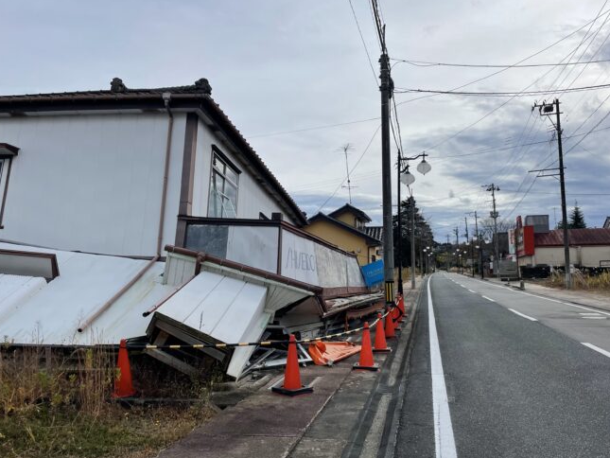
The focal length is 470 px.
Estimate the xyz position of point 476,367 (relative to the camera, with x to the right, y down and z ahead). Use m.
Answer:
(2.90, 2.34, 7.86)

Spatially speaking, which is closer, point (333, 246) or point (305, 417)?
point (305, 417)

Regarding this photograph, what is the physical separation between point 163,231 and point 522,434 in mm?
7148

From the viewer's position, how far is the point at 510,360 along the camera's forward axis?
27.4 feet

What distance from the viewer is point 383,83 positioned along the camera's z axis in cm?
1383

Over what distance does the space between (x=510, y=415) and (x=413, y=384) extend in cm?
183

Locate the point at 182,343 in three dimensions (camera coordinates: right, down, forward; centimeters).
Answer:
(-172, 160, 657)

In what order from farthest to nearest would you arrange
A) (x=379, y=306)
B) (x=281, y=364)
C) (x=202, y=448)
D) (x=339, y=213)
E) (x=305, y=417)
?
1. (x=339, y=213)
2. (x=379, y=306)
3. (x=281, y=364)
4. (x=305, y=417)
5. (x=202, y=448)

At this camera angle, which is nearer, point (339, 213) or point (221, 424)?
point (221, 424)

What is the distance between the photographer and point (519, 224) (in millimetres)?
54986

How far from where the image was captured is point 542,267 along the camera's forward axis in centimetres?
5001

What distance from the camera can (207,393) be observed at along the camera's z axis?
6004mm

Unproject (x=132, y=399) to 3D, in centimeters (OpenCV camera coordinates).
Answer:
(-209, 208, 571)

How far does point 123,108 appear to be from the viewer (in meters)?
9.86

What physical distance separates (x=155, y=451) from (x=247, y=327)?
8.04ft

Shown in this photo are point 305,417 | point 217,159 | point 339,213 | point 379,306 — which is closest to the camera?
point 305,417

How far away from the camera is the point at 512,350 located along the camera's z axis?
924cm

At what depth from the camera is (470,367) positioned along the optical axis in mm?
7878

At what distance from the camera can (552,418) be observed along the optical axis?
507cm

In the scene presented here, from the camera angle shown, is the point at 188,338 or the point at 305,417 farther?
the point at 188,338

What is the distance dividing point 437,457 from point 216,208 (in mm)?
8205

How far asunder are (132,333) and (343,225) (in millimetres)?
33190

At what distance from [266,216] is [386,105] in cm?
571
